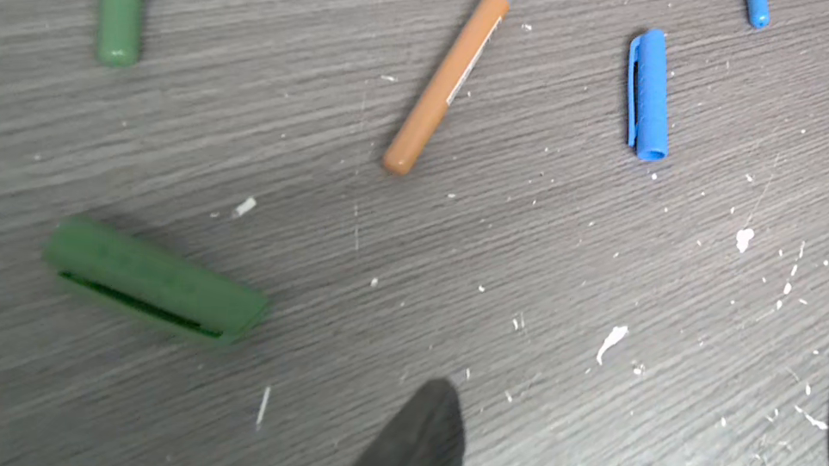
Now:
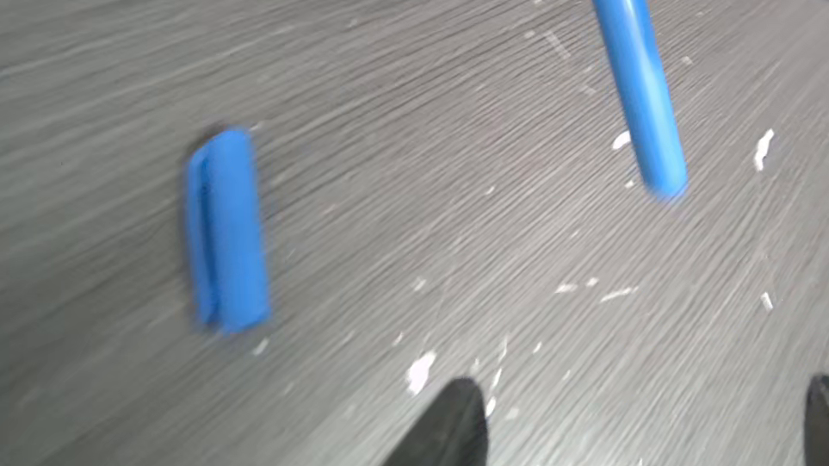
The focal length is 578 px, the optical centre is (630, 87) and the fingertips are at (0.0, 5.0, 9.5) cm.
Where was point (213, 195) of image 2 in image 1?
[642, 68]
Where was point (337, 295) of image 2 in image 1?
[698, 163]
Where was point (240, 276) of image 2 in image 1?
[653, 125]
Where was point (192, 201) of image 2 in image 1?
[630, 69]
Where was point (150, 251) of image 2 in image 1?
[605, 91]
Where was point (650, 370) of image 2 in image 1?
out of view
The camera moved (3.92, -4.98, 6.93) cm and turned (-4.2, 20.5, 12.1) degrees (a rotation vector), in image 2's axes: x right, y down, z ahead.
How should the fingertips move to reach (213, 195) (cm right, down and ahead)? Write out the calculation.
Same point in image 1: (642, 68)
Lens distortion: small
Corrected for the turn = (642, 68) rotated by (4.2, -20.5, -12.1) degrees = (419, 44)
Parallax in x = 419 - 213 = 206 px
Pixels from centre = 419 - 630 = -211 px
Depth = (focal length × move right - pixels from centre × move ahead) / parallax = (578 × 3.92 - (-211) × 6.93) / 206 = (2265.76 - (-1462.23)) / 206 = 3727.99 / 206 = 18.1 cm
Right of the camera ≈ -13.2 cm
Down from the camera ≈ 3.2 cm
From the fingertips = (right, down, depth) - fingertips = (-13.2, 3.2, 18.1) - (0.0, 5.0, 9.5) = (-13.2, -1.8, 8.6) cm
Between the fingers? no
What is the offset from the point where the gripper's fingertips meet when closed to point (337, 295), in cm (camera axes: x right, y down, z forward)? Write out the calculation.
Same point in image 1: (698, 163)
Lens distortion: small
Corrected for the turn = (698, 163) rotated by (4.2, -20.5, -12.1) degrees = (500, 127)
Parallax in y = 127 - 295 = -168 px
Pixels from centre = 127 - 87 = 40 px
Depth = (focal length × move down - pixels from centre × move ahead) / parallax = (578 × (-4.98) - 40 × 6.93) / (-168) = (-2878.44 - 277.2) / (-168) = -3155.64 / (-168) = 18.8 cm
Right of the camera ≈ -9.6 cm
Down from the camera ≈ 6.4 cm
From the fingertips = (right, down, depth) - fingertips = (-9.6, 6.4, 18.8) - (0.0, 5.0, 9.5) = (-9.6, 1.4, 9.3) cm
Between the fingers? no
